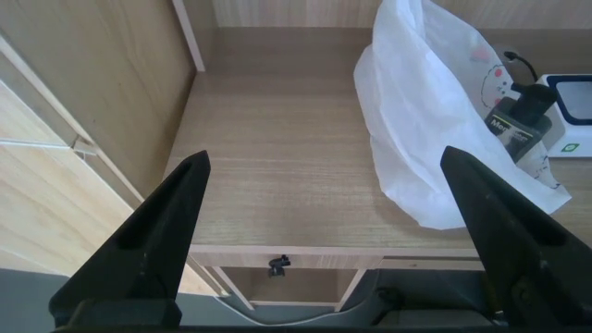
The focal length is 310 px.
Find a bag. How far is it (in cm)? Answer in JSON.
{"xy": [432, 79], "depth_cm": 34.2}
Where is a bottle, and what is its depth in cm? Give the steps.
Pixel: (516, 120)
Opposite edges: (503, 98), (543, 135)
Size in the image = sqrt((543 - 503)**2 + (135 - 98)**2) = 54 px
Physical size ~ 6.0 cm
Distance from the camera = focal length * physical size / size in the image = 310 * 6.0 / 54 = 34.4 cm
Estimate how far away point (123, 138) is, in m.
0.39
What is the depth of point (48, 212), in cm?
48.9
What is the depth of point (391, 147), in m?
0.39
